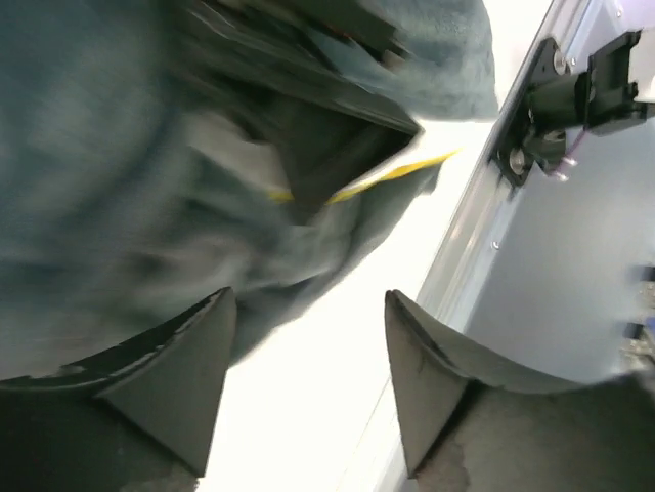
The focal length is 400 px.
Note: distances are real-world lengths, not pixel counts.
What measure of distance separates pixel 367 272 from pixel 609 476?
0.337m

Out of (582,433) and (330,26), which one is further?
(330,26)

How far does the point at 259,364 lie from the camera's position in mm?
318

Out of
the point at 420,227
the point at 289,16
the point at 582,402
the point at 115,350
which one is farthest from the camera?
the point at 420,227

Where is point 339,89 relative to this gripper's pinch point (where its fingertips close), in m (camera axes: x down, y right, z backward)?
(-0.077, 0.009, -0.001)

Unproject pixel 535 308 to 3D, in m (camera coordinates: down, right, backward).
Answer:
(0.078, 0.281, -0.538)

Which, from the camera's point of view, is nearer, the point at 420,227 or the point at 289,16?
the point at 289,16

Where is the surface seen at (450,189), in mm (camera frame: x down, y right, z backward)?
(-66, 133, -434)

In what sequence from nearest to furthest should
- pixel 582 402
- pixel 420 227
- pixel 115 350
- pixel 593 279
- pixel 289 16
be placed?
pixel 582 402 < pixel 115 350 < pixel 289 16 < pixel 420 227 < pixel 593 279

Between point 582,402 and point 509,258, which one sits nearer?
point 582,402

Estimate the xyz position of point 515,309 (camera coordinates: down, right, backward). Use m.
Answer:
(0.075, 0.240, -0.512)

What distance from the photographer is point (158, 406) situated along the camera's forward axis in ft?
0.269

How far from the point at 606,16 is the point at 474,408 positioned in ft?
2.551

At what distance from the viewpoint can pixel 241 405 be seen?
0.311m

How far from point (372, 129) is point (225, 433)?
25.2cm

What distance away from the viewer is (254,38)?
123 mm

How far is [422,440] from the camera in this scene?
0.316 ft

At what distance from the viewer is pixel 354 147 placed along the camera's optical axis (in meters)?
0.184

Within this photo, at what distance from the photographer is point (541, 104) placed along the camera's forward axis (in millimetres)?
472

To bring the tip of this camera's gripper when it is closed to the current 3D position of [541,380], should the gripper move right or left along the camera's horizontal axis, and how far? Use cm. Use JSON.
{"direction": "right", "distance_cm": 4.2}

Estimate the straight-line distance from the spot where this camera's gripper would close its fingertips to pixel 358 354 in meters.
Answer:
0.240

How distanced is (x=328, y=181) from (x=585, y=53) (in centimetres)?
59.6

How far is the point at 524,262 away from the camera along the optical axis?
0.519m

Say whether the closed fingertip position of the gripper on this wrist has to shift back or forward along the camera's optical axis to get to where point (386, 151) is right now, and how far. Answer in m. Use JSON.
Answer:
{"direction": "forward", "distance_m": 0.036}

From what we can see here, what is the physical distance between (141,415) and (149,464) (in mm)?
12

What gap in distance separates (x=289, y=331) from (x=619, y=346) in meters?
0.654

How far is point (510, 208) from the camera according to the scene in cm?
49.7
